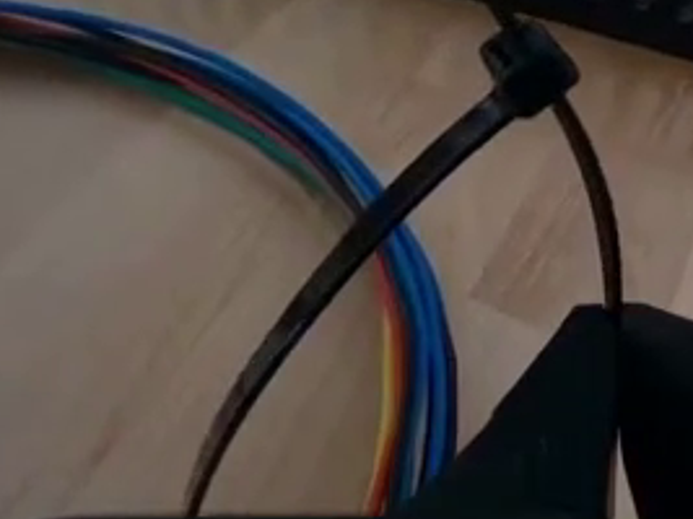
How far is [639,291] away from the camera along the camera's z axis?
0.612 ft

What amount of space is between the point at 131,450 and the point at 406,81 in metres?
0.115

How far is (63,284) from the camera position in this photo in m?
0.183

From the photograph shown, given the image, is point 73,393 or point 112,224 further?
point 112,224

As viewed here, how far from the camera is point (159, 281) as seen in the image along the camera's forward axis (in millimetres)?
184

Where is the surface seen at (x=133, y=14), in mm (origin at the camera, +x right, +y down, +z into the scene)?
(-54, -65, 235)

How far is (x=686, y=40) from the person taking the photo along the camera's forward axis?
0.235m

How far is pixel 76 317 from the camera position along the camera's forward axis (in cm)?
17.8

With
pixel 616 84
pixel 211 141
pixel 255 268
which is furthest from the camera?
pixel 616 84

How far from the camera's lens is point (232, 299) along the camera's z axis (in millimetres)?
182

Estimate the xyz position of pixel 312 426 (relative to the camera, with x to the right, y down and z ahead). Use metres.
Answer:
(-0.005, 0.031, 0.165)

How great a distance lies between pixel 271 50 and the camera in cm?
23.0

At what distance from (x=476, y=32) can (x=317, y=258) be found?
9.5 cm

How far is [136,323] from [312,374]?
0.036m

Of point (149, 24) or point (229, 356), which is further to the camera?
point (149, 24)

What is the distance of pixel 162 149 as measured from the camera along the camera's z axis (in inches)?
8.12

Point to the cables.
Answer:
(416, 320)

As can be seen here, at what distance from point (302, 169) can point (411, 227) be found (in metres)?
0.030
